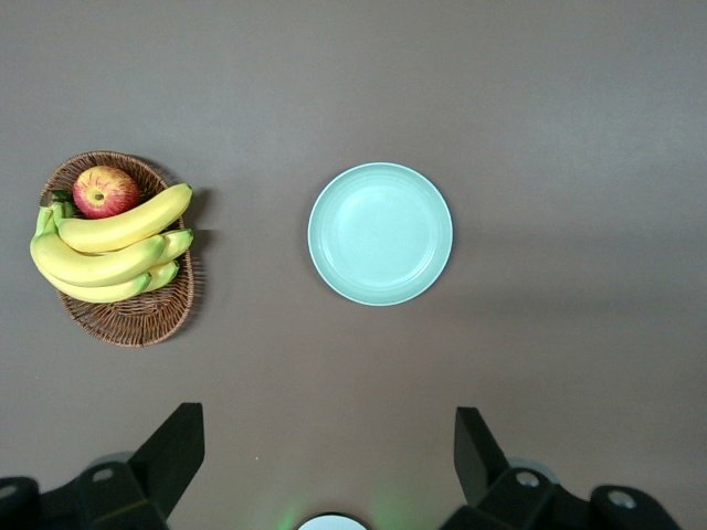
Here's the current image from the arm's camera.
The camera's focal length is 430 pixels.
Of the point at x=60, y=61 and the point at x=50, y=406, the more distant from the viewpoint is the point at x=50, y=406.
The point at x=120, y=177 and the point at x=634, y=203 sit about 28 in from each other.
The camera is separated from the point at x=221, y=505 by 28 in.
